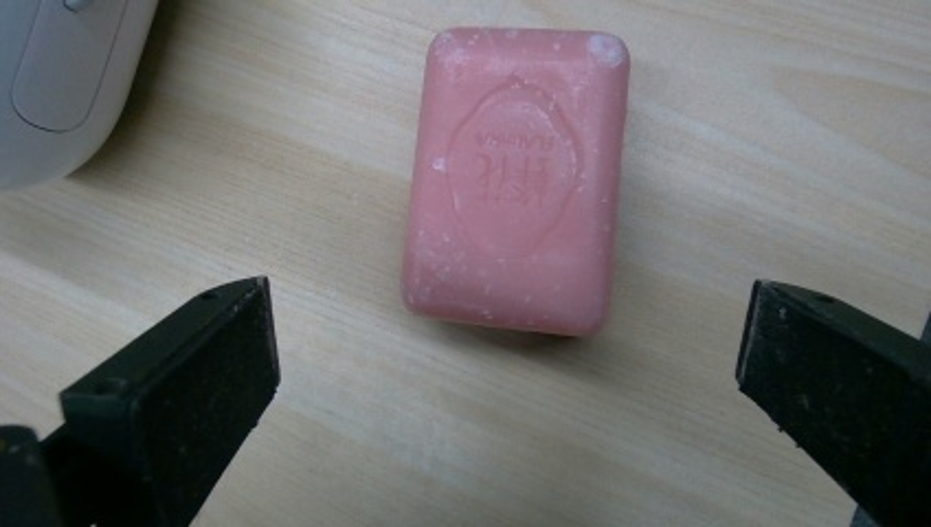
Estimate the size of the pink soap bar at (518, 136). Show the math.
Real size ≈ 7.4 cm
Endpoints: (502, 327), (528, 31)
Size in the image = √((528 - 502)² + (327 - 31)²) = 297 px
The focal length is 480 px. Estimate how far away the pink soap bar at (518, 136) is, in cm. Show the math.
Distance = focal length · real size / size in the image = 480 · 7.4 / 297 = 12.0 cm
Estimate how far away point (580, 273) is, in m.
0.113
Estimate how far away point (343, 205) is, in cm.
15.4
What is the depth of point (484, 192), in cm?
11.7
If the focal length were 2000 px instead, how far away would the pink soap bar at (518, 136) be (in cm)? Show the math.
Distance = focal length · real size / size in the image = 2000 · 7.4 / 297 = 49.8 cm
